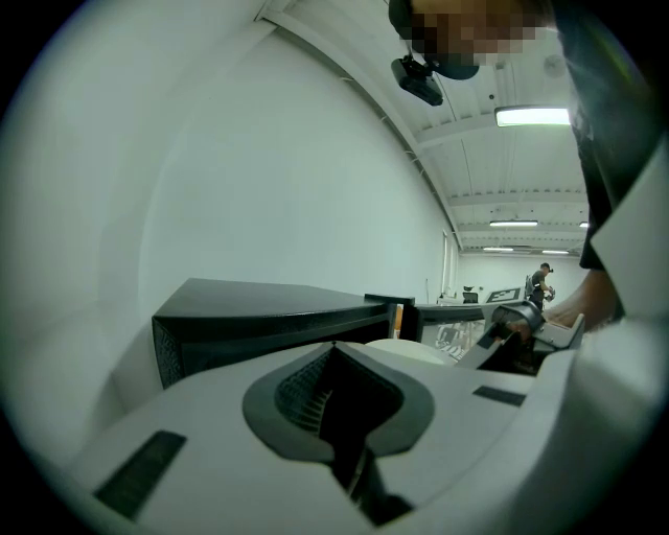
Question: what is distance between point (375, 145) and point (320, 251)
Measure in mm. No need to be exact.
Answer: 1125 mm

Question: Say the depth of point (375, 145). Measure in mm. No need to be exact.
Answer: 1156 mm

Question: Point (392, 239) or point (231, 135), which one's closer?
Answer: Point (231, 135)

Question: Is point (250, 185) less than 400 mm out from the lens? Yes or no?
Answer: No

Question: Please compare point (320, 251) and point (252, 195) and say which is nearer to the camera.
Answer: Point (252, 195)

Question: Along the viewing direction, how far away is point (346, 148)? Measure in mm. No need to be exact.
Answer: 913 mm

